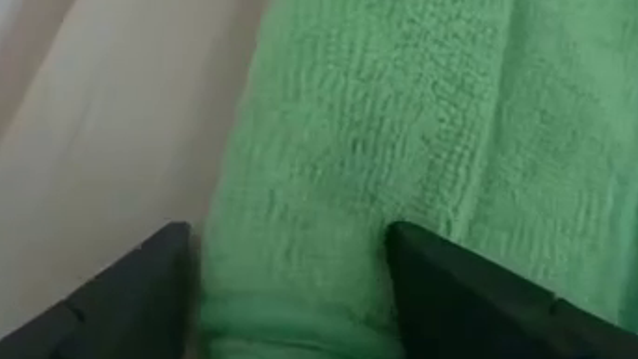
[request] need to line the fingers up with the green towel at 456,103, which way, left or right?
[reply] My answer: right.
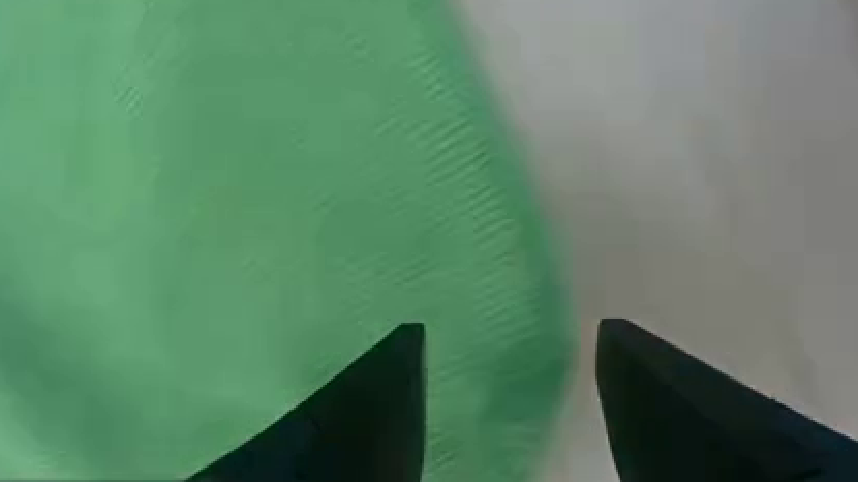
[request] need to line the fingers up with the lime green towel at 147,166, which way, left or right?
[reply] My answer: left.
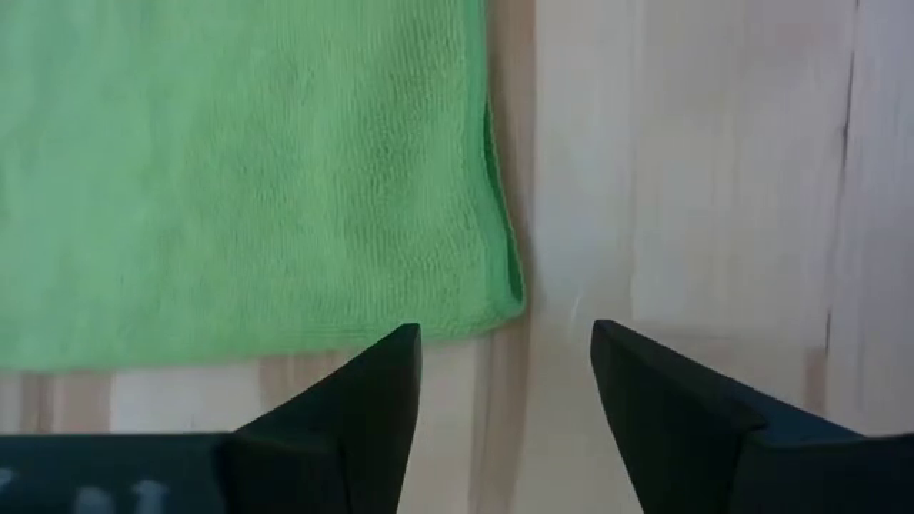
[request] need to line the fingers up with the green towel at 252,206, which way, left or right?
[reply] My answer: left.
